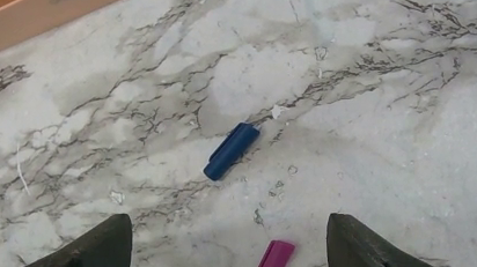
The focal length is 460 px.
Operator: Can you say whether moving the gripper left would take it toward the magenta cap located at (x=279, y=251)?
A) No
B) Yes
Robot: A
Operator: Is the gap between the gripper fingertips and the stubby blue pen cap located at (x=243, y=135) at most 0.06 m, measured in a straight line?
A) Yes
B) No
Robot: B
Operator: Which way, up or down in the image, would the stubby blue pen cap located at (x=243, y=135) have to slide to end up at the magenta cap located at (x=279, y=251)?
A) down
B) up
Robot: A
